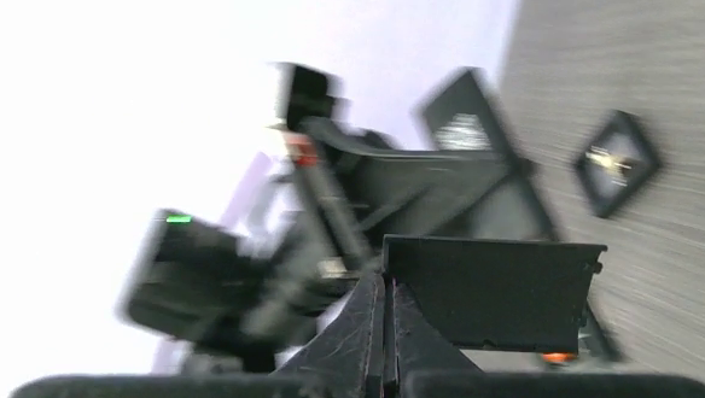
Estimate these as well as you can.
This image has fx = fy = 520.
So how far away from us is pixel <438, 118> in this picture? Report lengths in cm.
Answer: 25.9 centimetres
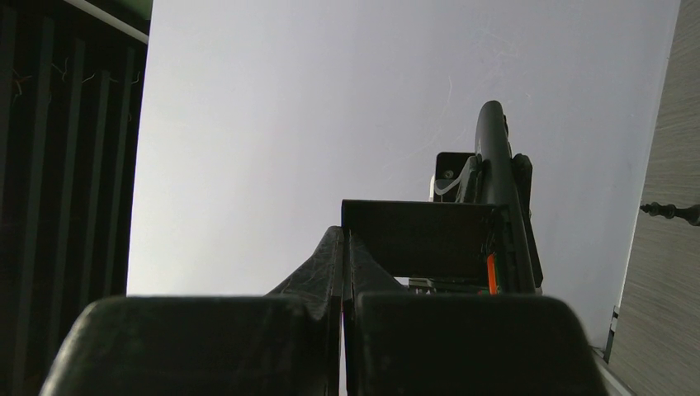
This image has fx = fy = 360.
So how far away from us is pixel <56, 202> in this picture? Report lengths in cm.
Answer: 175.5 centimetres
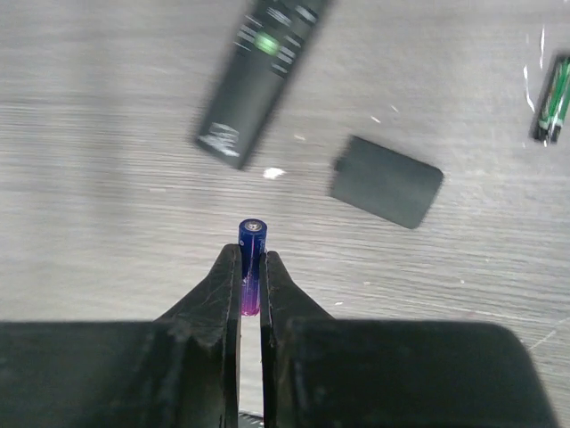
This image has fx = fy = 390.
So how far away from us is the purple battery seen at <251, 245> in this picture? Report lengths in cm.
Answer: 13.4 centimetres
